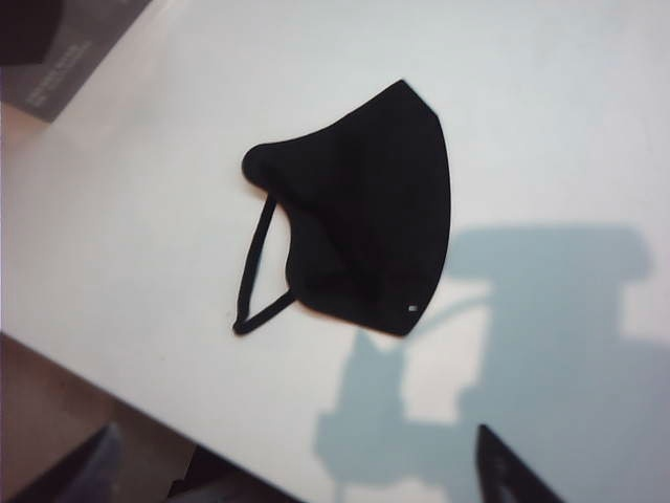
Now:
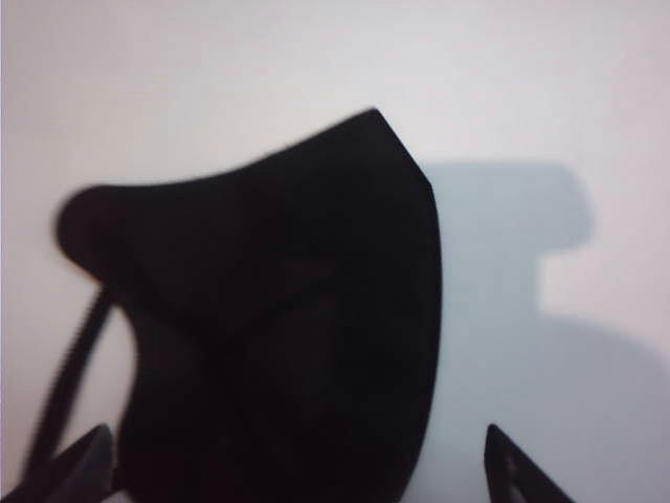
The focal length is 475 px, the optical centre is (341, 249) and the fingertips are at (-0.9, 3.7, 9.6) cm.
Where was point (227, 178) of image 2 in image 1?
[326, 130]
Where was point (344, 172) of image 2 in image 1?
[389, 116]
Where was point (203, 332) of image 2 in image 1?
[325, 209]
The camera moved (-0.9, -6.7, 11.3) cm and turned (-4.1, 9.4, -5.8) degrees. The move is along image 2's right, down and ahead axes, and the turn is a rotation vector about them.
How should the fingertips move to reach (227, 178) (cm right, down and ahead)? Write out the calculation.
Same point in image 1: (326, 130)
Lens distortion: small
With the camera's turn undone = (326, 130) rotated by (4.1, -9.4, 5.8) degrees = (260, 86)
Shift in y = 86 - 178 = -92 px
Pixels from centre = 86 - 249 = -163 px
Depth = (focal length · move down - pixels from centre · move ahead) / shift = (475 · (-6.7) - (-163) · 11.3) / (-92) = (-3182.5 - (-1841.9)) / (-92) = -1340.6 / (-92) = 14.6 cm
Right of the camera = (x - centre x) · depth / focal length = (227 - 341) · 14.6 / 475 = -3.5 cm
Down from the camera = (y - centre y) · depth / focal length = (178 - 249) · 14.6 / 475 = -2.2 cm
Offset = (right, down, depth) - fingertips = (-3.5, -2.2, 14.6) - (-0.9, 3.7, 9.6) = (-2.6, -5.9, 5.0) cm
Would the fingertips close on that exact spot? no
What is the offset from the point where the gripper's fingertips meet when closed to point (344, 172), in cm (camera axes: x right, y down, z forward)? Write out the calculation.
Same point in image 1: (389, 116)
Lens distortion: small
With the camera's turn undone = (389, 116) rotated by (4.1, -9.4, 5.8) degrees = (326, 81)
Shift in y = 81 - 172 = -91 px
Pixels from centre = 81 - 249 = -168 px
Depth = (focal length · move down - pixels from centre · move ahead) / shift = (475 · (-6.7) - (-168) · 11.3) / (-91) = (-3182.5 - (-1898.4)) / (-91) = -1284.1 / (-91) = 14.1 cm
Right of the camera = (x - centre x) · depth / focal length = (344 - 341) · 14.1 / 475 = 0.1 cm
Down from the camera = (y - centre y) · depth / focal length = (172 - 249) · 14.1 / 475 = -2.3 cm
Offset = (right, down, depth) - fingertips = (0.1, -2.3, 14.1) - (-0.9, 3.7, 9.6) = (1.0, -6.0, 4.5) cm
Would the fingertips close on that exact spot? no
